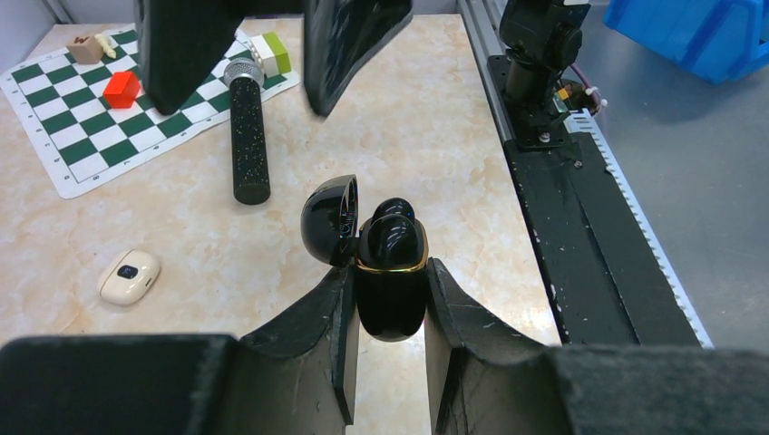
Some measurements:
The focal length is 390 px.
What is the true length of the red block, not its size in pixels, in centimetres?
=> About 5.7 centimetres.
